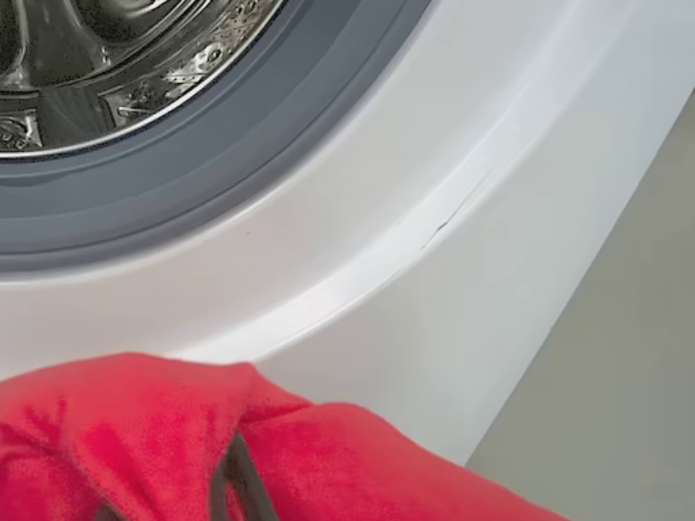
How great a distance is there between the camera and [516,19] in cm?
27.7

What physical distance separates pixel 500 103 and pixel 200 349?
167mm

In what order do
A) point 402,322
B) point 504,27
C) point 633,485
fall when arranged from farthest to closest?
point 633,485 → point 402,322 → point 504,27

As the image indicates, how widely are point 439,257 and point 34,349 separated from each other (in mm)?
189

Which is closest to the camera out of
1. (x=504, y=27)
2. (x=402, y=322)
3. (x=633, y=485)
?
(x=504, y=27)

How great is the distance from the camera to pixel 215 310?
30.5 centimetres

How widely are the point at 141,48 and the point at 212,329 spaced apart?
10.62 inches

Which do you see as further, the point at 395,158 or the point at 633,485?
the point at 633,485

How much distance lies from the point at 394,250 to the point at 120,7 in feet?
0.95

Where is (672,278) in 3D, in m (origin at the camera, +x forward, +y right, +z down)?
(0.864, 0.373, 0.025)

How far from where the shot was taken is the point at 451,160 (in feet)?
1.00

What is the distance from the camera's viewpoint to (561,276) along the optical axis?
37.5 centimetres

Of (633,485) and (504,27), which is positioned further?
(633,485)

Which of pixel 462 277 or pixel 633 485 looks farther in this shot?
pixel 633 485

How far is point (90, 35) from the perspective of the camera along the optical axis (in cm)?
46.2

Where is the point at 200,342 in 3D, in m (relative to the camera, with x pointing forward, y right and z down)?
(0.308, -0.069, 0.039)

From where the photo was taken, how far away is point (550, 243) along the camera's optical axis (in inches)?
13.79

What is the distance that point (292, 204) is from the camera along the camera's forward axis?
28.9 cm

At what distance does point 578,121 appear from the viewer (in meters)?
0.30

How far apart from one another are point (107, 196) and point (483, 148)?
0.16m

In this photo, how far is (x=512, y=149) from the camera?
300 millimetres

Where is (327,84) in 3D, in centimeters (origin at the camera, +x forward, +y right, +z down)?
(25.8, -0.8, -6.5)

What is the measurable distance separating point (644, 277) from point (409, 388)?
1.836ft
